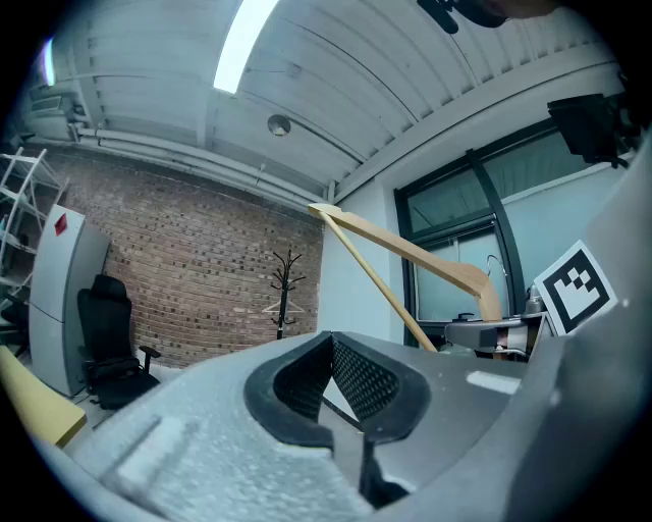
Query: Can you tell me whether the surface at (210, 336) or the surface at (286, 241) is closer to the camera?
Result: The surface at (210, 336)
Query: quick q: the surface at (249, 196) under 0.7 m from the cam? Return a boolean.
Result: False
Query: What's the depth of the surface at (343, 301) in this frame? Roughly is fine.
Result: 1.6 m
Query: If I drew a straight line from the surface at (343, 301) to the surface at (249, 196), how long would it be? Roughly is fine.
Result: 1.7 m
